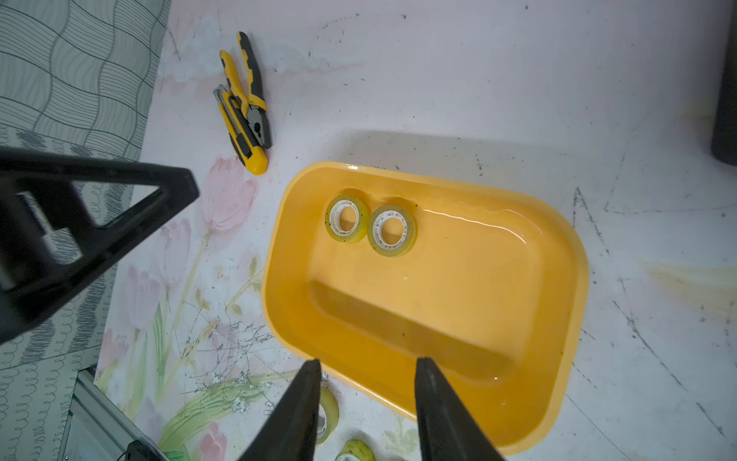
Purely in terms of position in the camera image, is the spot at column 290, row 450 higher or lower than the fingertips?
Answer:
Lower.
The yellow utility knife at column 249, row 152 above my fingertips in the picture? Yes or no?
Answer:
Yes.
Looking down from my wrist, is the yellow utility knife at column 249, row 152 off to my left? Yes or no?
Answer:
Yes.
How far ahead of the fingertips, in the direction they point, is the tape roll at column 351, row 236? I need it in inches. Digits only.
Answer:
6.9
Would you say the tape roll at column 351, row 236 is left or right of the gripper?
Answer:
left
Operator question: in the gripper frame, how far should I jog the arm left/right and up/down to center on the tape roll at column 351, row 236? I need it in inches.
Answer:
left 0.6, then down 1.6
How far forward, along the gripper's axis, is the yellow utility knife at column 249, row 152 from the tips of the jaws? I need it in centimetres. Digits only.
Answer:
28.4
